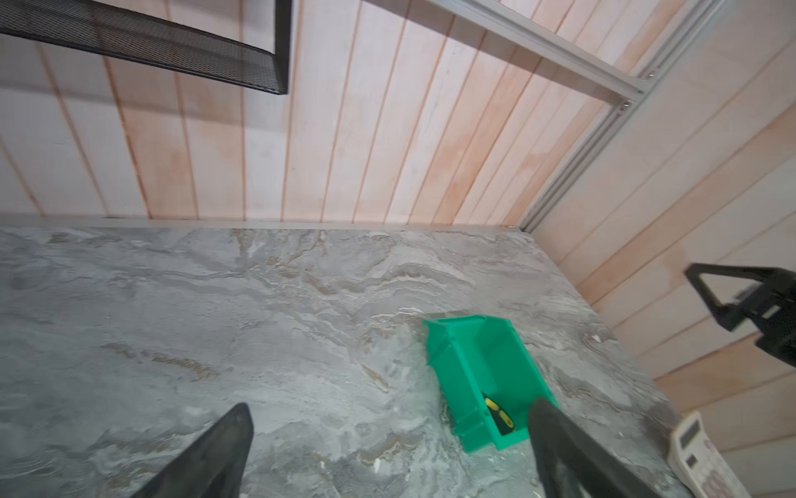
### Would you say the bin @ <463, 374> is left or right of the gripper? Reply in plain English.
Right, judging by the image.

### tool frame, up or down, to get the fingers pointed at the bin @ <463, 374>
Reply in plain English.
Shift down.

